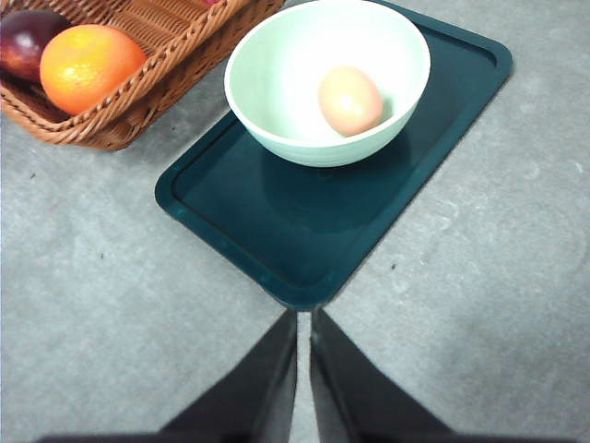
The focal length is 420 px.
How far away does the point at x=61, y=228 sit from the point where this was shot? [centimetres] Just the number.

31.7

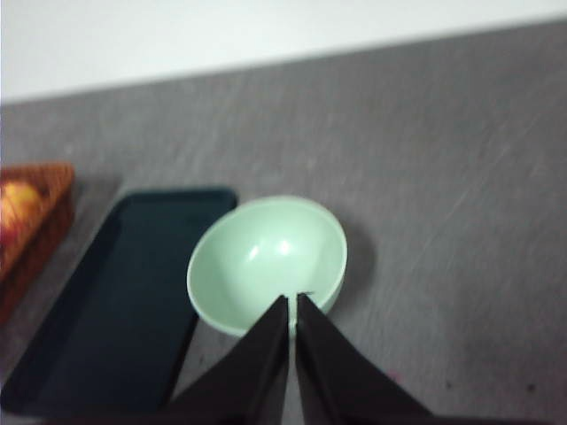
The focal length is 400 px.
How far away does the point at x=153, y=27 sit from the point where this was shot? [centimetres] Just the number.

67.8

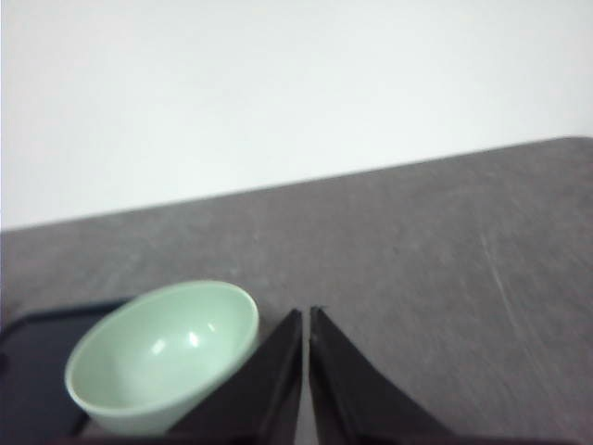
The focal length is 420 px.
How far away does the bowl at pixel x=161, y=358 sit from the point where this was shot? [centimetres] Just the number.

36.6

